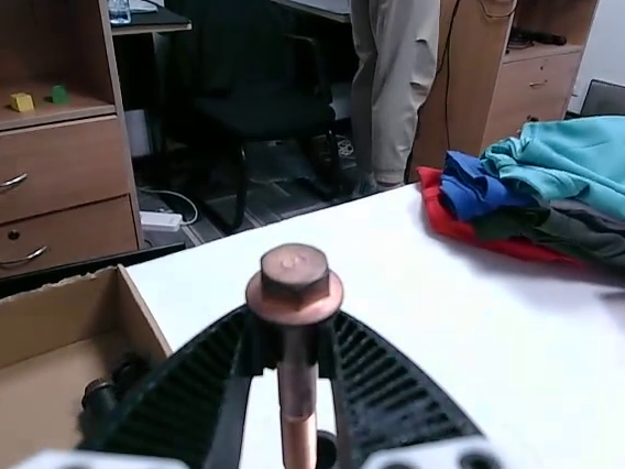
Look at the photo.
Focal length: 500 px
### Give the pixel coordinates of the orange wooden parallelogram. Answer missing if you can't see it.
missing

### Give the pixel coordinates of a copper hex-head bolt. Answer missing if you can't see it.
297,283

